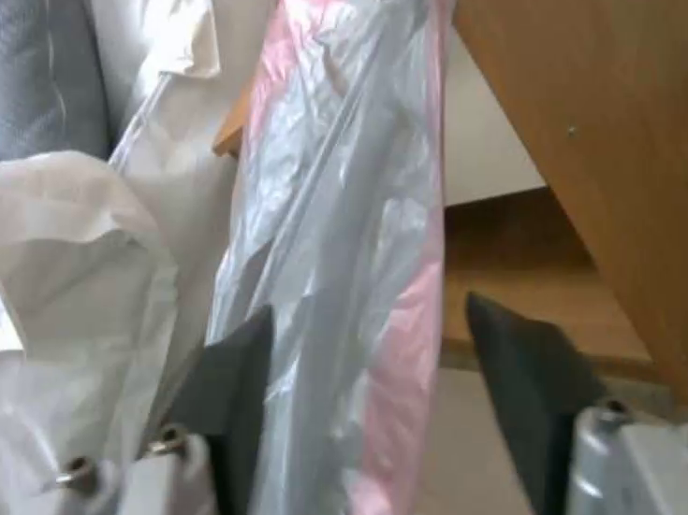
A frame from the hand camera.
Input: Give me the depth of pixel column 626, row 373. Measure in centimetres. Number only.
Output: 50.8
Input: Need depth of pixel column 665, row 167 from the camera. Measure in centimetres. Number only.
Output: 44.8
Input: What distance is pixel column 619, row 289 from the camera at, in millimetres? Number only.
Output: 406
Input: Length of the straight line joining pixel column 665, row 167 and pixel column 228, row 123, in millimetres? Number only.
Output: 477
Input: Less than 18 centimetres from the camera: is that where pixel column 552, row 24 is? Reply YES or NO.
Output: NO
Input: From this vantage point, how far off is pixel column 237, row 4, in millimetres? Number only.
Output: 718
